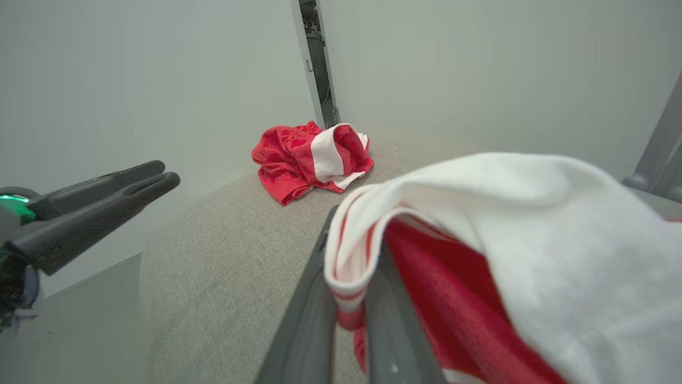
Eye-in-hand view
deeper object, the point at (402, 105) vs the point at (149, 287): the point at (402, 105)
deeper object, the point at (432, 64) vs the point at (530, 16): the point at (432, 64)
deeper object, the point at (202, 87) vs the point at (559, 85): the point at (202, 87)
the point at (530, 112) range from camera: 58.2 cm
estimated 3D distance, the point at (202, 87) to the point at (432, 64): 62.4 cm
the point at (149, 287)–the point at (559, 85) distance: 77.0 cm
